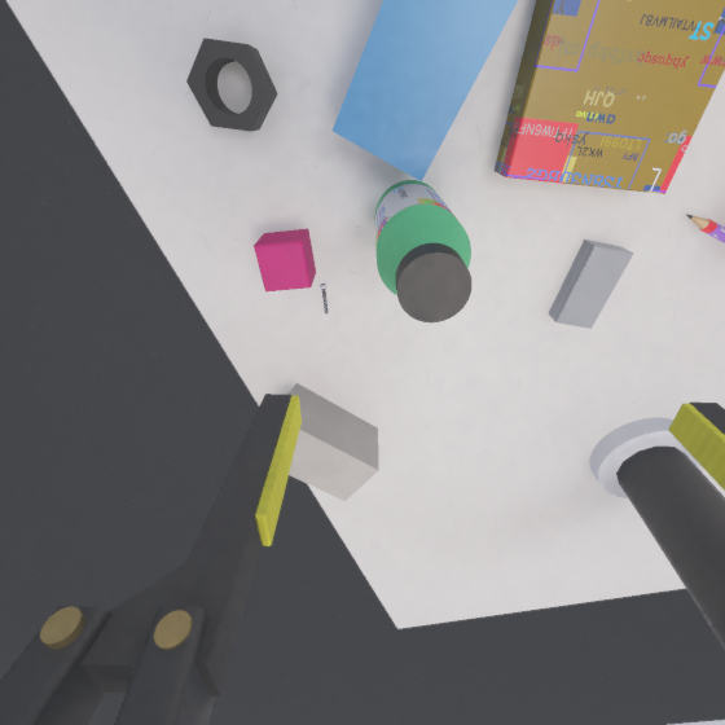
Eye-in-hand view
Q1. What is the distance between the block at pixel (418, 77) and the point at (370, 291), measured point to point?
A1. Looks like 13.8 cm.

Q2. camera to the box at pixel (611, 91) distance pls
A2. That's 20.1 cm.

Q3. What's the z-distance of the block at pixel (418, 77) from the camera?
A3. Its depth is about 18.0 cm.

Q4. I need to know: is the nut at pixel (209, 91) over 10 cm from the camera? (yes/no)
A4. Yes.

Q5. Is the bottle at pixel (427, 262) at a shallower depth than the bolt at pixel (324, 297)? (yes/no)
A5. Yes.

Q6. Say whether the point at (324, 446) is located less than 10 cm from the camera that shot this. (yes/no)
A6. No.

